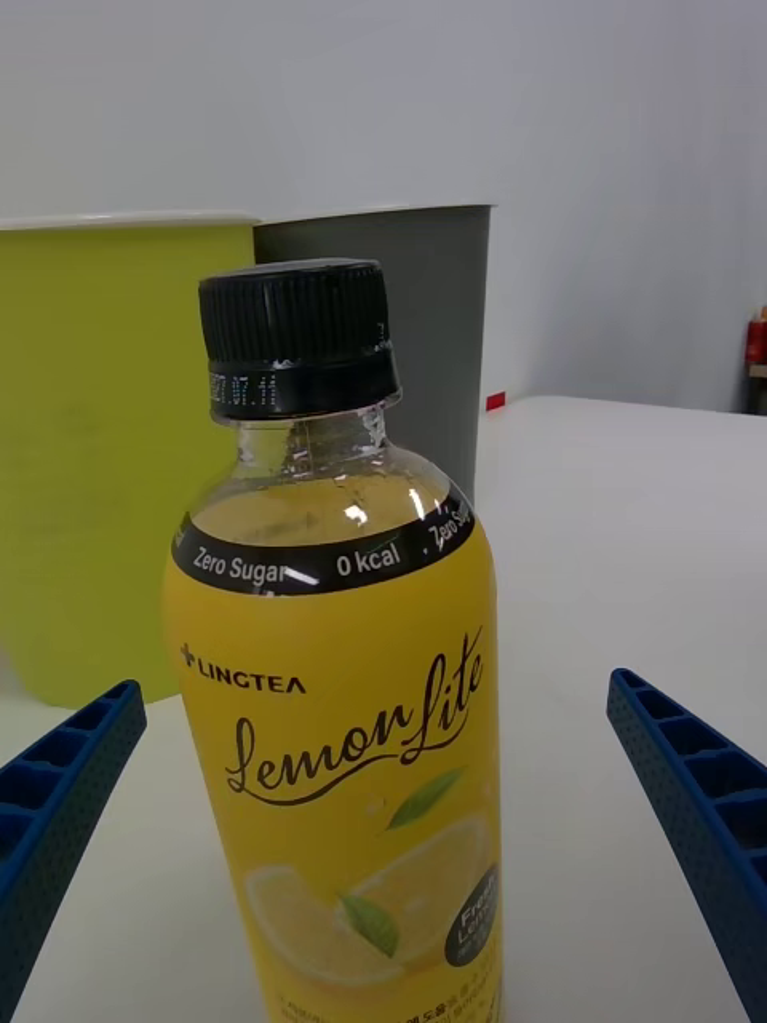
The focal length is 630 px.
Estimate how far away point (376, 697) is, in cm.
9.6
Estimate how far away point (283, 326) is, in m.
0.088
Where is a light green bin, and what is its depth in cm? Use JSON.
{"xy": [98, 432], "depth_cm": 27.0}
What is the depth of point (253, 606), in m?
0.093
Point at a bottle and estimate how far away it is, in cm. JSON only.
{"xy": [339, 688], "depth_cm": 9.4}
